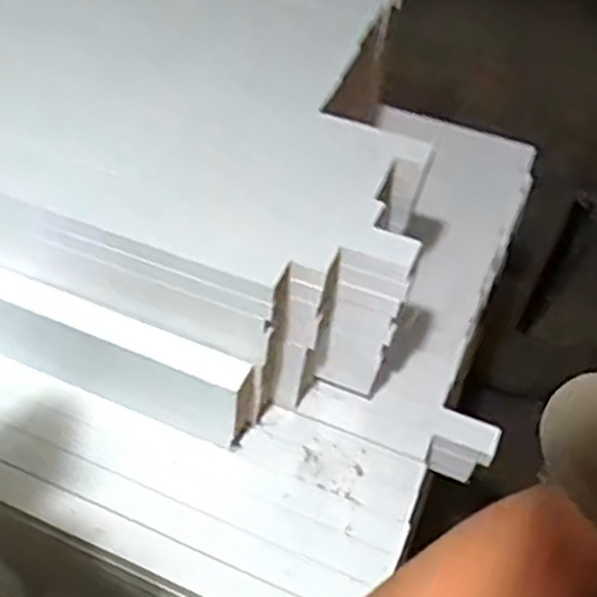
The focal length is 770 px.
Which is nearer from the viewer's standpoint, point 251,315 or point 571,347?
point 251,315

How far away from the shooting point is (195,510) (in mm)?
890

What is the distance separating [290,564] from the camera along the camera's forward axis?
85.7 centimetres

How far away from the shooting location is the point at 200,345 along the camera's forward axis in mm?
904

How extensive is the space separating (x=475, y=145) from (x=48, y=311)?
0.864 m

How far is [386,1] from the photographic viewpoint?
4.172 feet

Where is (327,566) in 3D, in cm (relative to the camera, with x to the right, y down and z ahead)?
(3.3, 30.3, 85.9)

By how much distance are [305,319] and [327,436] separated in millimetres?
185

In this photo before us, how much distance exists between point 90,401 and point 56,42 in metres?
0.667

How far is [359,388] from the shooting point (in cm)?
101.5

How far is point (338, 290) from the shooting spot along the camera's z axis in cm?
91.1

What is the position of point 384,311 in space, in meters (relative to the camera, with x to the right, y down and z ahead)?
(0.097, 0.017, 0.903)

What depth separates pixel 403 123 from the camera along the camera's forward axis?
4.799 feet

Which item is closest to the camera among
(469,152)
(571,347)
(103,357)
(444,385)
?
(103,357)

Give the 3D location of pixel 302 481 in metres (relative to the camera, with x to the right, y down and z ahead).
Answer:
(0.005, 0.223, 0.928)

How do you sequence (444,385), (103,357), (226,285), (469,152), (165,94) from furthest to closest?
1. (469,152)
2. (165,94)
3. (444,385)
4. (103,357)
5. (226,285)

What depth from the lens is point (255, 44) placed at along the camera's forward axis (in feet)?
3.983

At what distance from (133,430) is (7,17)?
77.5cm

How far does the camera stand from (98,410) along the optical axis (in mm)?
972

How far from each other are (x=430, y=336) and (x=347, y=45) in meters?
0.436

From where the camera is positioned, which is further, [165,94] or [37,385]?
[165,94]

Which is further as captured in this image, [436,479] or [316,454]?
[436,479]

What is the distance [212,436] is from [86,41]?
0.750 metres
